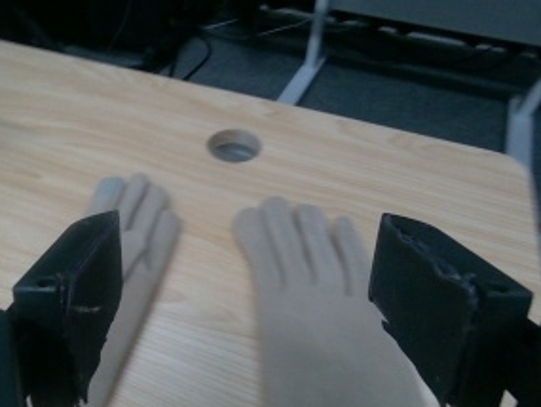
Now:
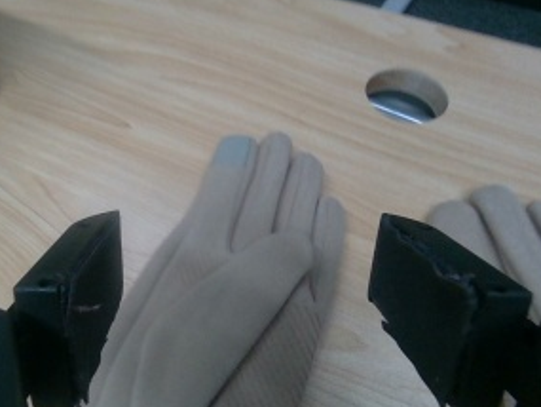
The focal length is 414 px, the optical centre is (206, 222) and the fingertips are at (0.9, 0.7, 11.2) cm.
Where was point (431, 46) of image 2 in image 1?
[255, 113]
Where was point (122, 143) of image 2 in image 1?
[34, 188]
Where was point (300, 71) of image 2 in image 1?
[164, 134]
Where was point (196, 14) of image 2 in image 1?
[94, 99]
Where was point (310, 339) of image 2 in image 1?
[145, 294]
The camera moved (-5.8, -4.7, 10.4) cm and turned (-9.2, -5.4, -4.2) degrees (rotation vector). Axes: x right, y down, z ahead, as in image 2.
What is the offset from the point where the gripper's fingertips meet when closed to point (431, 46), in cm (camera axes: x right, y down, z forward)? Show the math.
Match in image 1: (255, 113)
Lens distortion: small
Without the rotation = (255, 113) rotated by (9.2, 5.4, 4.2) degrees = (310, 41)
Parallax in x = 310 - 431 = -121 px
Pixels from centre = 310 - 206 = 104 px
Depth = (focal length * move right - pixels from centre * move ahead) / parallax = (414 * (-5.8) - 104 * 10.4) / (-121) = (-2401.2 - 1081.6) / (-121) = -3482.8 / (-121) = 28.8 cm
Right of the camera: about 15.9 cm
Down from the camera: about -12.3 cm
From the fingertips = (right, down, depth) - fingertips = (15.9, -12.3, 28.8) - (0.9, 0.7, 11.2) = (15.0, -13.0, 17.6) cm
Would closing now pinch that exact spot? no
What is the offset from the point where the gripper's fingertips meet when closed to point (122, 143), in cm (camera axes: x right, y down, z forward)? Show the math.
Match in image 1: (34, 188)
Lens distortion: small
Without the rotation = (34, 188) rotated by (9.2, 5.4, 4.2) degrees = (79, 111)
Parallax in x = 79 - 122 = -43 px
Pixels from centre = 79 - 206 = -127 px
Depth = (focal length * move right - pixels from centre * move ahead) / parallax = (414 * (-5.8) - (-127) * 10.4) / (-43) = (-2401.2 - (-1320.8)) / (-43) = -1080.4 / (-43) = 25.1 cm
Right of the camera = (x - centre x) * depth / focal length = (122 - 206) * 25.1 / 414 = -5.1 cm
Down from the camera = (y - centre y) * depth / focal length = (143 - 222) * 25.1 / 414 = -4.8 cm
From the fingertips = (right, down, depth) - fingertips = (-5.1, -4.8, 25.1) - (0.9, 0.7, 11.2) = (-6.0, -5.5, 13.9) cm
Would closing now pinch that exact spot? no
